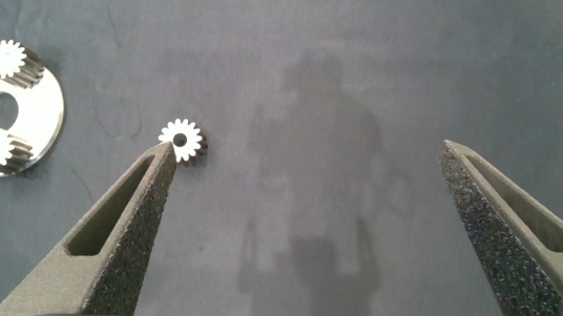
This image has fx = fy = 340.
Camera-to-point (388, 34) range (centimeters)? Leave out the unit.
36.8
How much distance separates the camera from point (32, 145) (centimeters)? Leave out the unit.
35.0
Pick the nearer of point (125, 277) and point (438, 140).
point (125, 277)
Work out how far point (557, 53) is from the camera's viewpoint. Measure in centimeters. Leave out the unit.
35.7
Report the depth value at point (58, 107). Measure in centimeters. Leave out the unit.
36.2
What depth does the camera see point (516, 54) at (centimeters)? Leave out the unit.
35.8
